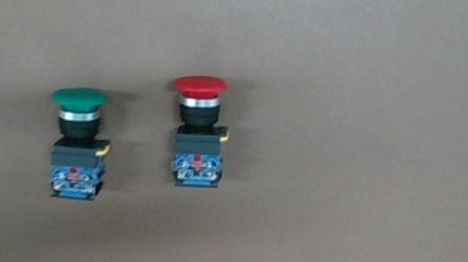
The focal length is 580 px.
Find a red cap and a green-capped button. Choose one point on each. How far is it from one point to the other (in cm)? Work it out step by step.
Red cap: at (194, 85), depth ≈ 40.9 cm
Green-capped button: at (70, 98), depth ≈ 40.8 cm
Gap in the image plane ≈ 8.8 cm
Depth gap = 40.9 - 40.8 = 0.1 cm
Straight-line distance = √(gap in the image plane² + depth gap²) = √(8.8² + 0.1²) = 8.8 cm
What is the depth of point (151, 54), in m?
0.428
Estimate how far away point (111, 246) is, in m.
0.461
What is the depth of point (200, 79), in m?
0.424
